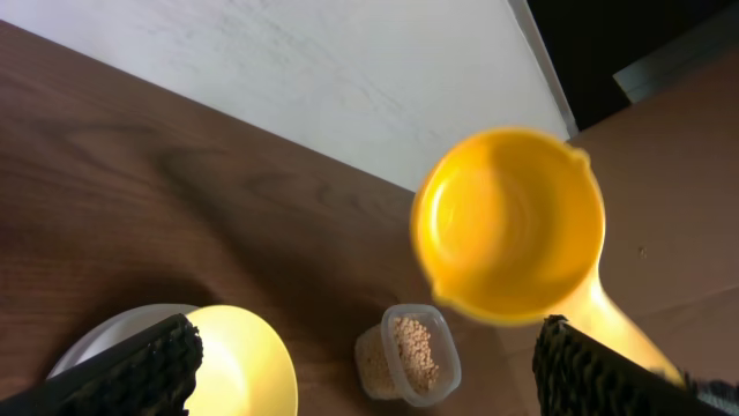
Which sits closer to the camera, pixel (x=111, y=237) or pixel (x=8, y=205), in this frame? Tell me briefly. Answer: Pixel (x=8, y=205) is nearer.
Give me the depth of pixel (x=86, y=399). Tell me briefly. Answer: That's 0.062 meters.
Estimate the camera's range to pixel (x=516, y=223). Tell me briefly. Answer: 0.134 meters from the camera.
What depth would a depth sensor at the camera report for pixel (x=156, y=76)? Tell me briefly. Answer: 0.410 meters or so.
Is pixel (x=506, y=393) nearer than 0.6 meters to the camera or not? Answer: no
